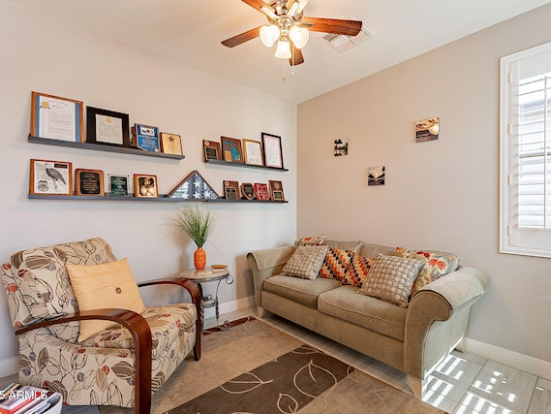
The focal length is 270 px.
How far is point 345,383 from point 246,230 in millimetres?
2040

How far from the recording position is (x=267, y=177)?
3751 mm

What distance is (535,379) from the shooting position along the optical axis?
6.35 ft

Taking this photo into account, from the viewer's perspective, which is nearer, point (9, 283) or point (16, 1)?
point (9, 283)

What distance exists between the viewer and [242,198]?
135 inches

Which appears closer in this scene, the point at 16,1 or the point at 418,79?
the point at 16,1

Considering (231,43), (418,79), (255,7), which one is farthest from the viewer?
(418,79)

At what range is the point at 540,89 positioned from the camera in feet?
6.57

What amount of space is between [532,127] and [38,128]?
3.81 m

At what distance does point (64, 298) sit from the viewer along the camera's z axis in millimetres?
1819

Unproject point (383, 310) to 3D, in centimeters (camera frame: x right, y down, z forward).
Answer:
(81, 78, 202)

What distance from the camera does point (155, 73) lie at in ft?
9.24

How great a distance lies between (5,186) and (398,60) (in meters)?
3.61

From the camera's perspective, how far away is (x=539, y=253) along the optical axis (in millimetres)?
1995

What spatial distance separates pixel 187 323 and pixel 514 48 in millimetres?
3342

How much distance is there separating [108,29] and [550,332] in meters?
4.28

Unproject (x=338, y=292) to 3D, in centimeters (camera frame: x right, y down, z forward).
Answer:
(57, 77, 245)

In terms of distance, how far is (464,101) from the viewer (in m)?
2.40

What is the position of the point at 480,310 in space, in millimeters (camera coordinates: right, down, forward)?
(1768, 891, 2280)

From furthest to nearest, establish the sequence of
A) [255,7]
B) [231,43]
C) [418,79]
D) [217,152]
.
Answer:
1. [217,152]
2. [418,79]
3. [231,43]
4. [255,7]

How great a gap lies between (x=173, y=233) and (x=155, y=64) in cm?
171

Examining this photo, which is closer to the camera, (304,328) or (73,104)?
(73,104)

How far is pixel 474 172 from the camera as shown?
2340 mm
